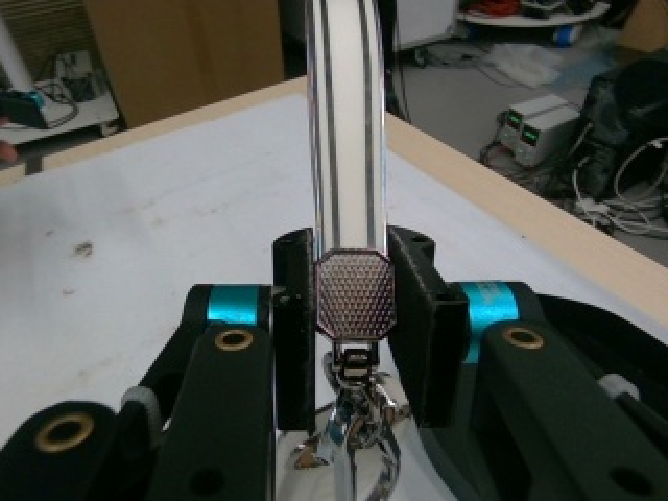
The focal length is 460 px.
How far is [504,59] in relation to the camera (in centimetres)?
239.5

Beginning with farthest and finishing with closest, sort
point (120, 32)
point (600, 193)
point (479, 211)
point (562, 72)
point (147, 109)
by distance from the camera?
point (562, 72) > point (147, 109) > point (120, 32) > point (600, 193) > point (479, 211)

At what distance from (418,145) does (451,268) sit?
9.15 inches

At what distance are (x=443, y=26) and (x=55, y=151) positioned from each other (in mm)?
2042

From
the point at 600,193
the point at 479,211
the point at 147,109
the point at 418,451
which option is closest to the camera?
the point at 418,451

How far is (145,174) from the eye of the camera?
50.5cm

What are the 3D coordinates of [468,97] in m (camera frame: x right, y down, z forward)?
(0.625, -0.717, 2.162)

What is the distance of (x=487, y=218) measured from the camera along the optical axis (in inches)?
16.89

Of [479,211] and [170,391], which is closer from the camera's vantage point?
[170,391]

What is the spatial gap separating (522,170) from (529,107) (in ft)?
0.771

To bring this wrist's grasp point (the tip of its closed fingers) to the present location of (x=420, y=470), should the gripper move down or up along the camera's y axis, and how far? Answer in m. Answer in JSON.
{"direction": "down", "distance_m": 0.120}

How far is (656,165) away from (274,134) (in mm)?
1497

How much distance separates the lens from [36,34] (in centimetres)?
217.1

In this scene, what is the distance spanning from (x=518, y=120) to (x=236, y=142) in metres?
1.422

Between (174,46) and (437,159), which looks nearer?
(437,159)

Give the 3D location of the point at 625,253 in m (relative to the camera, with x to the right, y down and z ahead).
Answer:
(0.257, 0.003, 0.418)

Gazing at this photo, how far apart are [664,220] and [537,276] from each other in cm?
140.3

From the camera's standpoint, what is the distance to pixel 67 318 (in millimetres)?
350

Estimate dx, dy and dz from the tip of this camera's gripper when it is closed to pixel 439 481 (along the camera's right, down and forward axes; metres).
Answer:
(0.058, 0.123, 0.145)

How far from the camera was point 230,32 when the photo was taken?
1.867 meters

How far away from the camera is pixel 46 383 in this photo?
0.306 metres

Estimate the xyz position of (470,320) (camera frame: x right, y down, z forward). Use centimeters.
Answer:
(2.2, 1.1, 7.6)

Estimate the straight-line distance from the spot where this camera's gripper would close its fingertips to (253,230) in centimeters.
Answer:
32.2

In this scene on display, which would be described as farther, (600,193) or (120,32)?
(120,32)

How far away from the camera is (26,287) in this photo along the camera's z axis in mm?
377

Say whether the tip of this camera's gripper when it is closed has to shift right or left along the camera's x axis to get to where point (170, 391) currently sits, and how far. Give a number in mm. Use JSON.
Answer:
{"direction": "left", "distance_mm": 26}

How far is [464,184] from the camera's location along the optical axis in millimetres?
502
